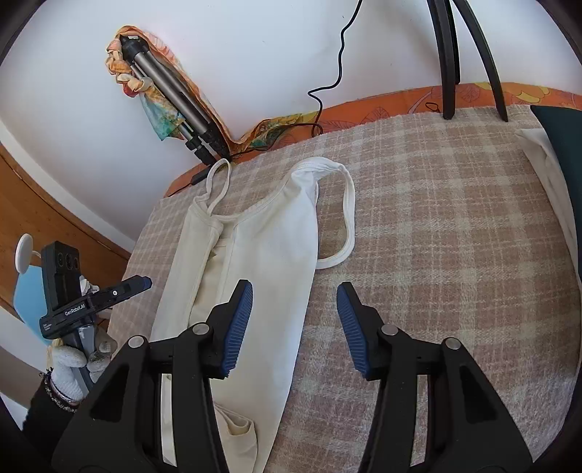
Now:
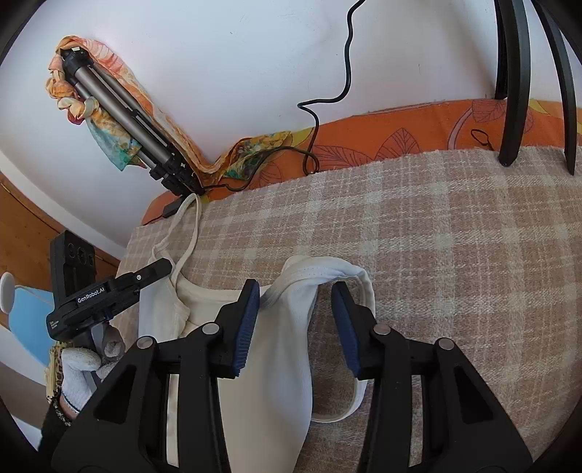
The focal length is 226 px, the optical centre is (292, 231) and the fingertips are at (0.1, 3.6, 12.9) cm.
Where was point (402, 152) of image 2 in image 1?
[377, 119]
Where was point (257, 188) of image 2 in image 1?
[277, 149]
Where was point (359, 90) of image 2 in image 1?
[350, 83]
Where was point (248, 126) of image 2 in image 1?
[270, 110]
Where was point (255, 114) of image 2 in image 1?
[276, 101]
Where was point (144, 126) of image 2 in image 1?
[190, 103]
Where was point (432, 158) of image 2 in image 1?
[395, 120]
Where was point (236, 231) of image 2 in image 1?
[263, 174]
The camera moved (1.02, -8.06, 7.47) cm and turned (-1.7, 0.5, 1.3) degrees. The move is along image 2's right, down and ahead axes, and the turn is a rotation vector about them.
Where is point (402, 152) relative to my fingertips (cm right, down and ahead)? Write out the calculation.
Match in image 1: (377, 119)
Lens distortion: too large to triangulate
Depth by eye ≈ 15.5 cm
Right of the camera ≈ 8.7 cm
Down from the camera ≈ -6.2 cm
From the fingertips = (right, down, depth) - fingertips = (8.7, -6.2, 15.5) - (0.1, 3.6, 12.9) = (8.6, -9.8, 2.6) cm
Between the fingers? no
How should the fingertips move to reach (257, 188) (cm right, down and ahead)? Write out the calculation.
Match in image 1: (277, 149)
Lens distortion: too large to triangulate
Depth by eye ≈ 22.4 cm
Right of the camera ≈ -3.6 cm
Down from the camera ≈ -4.4 cm
From the fingertips = (right, down, depth) - fingertips = (-3.6, -4.4, 22.4) - (0.1, 3.6, 12.9) = (-3.7, -8.0, 9.5) cm
Between the fingers? no
